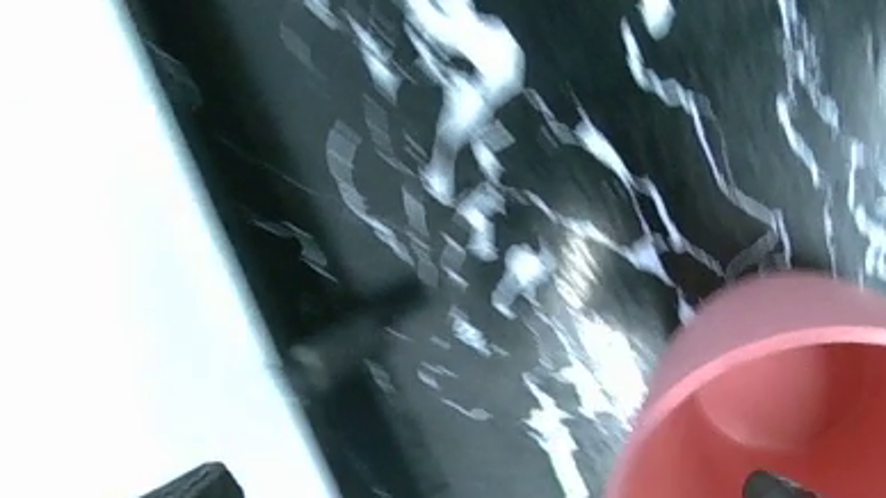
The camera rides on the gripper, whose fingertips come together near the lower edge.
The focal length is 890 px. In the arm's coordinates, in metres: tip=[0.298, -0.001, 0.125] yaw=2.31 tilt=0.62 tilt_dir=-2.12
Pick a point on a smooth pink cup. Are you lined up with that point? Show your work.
Smooth pink cup: at (804, 378)
Going straight down, the gripper lands at: (577, 330)
Error right in the image ~ 0.064 m
Error up in the image ~ -0.010 m
Image right, in the arm's axes = (cos(yaw), sin(yaw)) = (cos(2.31), sin(2.31)) = (-0.674, 0.739)
Image up, in the arm's axes = (-sin(yaw), cos(yaw)) = (-0.739, -0.674)
Move = error right * image right + error up * image up = 0.064 * (-0.674, 0.739) + (-0.010) * (-0.739, -0.674) = (-0.036, 0.054) m
New position = tip + move = (0.298, -0.001) + (-0.036, 0.054) = (0.262, 0.053) m
Distance to move = sqrt((-0.036)**2 + 0.054**2) = 0.065 m
Lined up (within 0.02 m)? 0.065 >= 0.02, so no
